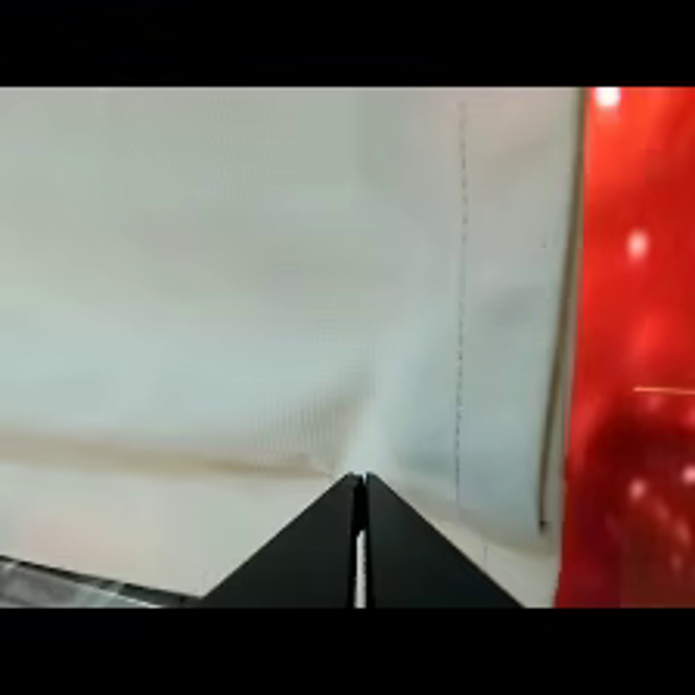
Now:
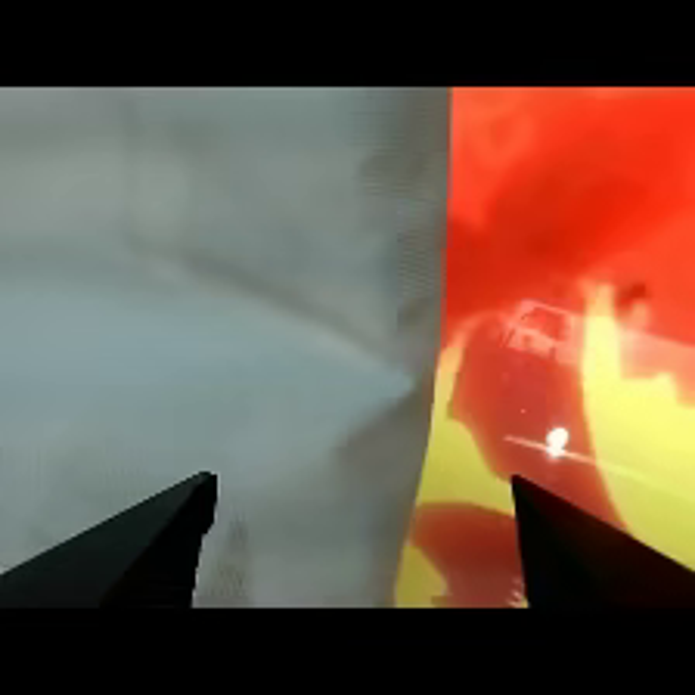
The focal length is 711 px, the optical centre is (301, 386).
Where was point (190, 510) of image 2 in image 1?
on the gripper
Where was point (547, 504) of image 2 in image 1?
on the gripper
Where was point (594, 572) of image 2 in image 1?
on the gripper
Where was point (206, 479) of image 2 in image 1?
on the gripper
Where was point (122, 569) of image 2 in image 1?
on the gripper
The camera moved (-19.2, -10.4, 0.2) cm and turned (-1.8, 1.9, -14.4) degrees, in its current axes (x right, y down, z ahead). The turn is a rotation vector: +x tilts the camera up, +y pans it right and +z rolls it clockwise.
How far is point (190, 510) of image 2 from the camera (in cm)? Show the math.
In image 1: it moves with the camera, so can't triangulate
Depth: about 14.9 cm
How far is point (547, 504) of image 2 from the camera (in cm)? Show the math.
In image 1: it moves with the camera, so can't triangulate
Depth: about 14.5 cm
